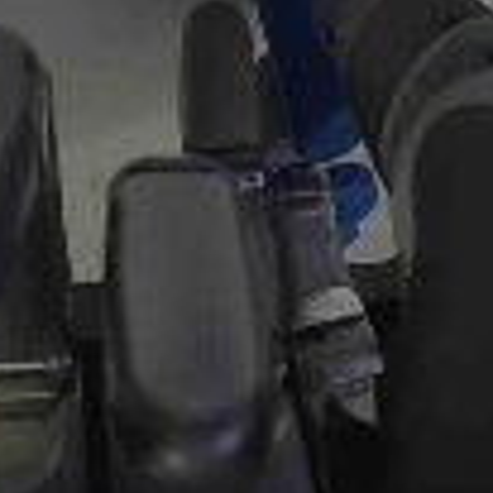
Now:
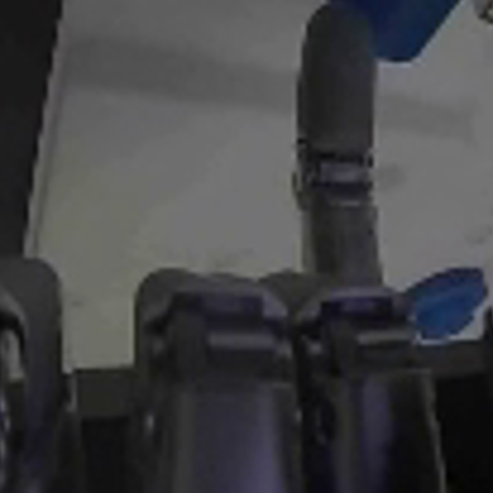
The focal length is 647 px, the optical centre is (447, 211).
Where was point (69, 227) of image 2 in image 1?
out of view
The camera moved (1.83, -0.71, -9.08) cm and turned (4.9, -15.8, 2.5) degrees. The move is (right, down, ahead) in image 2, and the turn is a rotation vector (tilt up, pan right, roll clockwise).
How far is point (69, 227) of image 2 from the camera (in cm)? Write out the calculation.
In image 1: out of view, so can't triangulate
Estimated depth ≈ 20.5 cm
